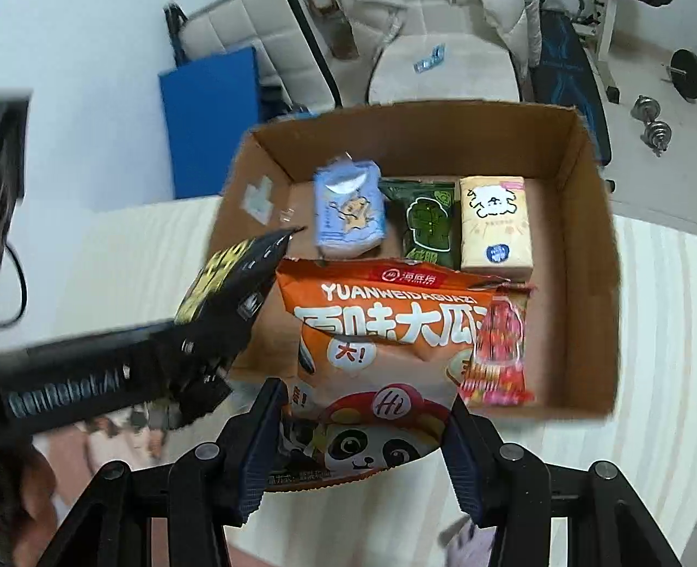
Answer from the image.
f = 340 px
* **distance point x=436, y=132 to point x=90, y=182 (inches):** 31
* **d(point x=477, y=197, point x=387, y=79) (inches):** 29
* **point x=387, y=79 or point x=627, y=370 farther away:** point x=387, y=79
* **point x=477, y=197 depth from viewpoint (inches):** 11
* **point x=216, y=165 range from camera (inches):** 32
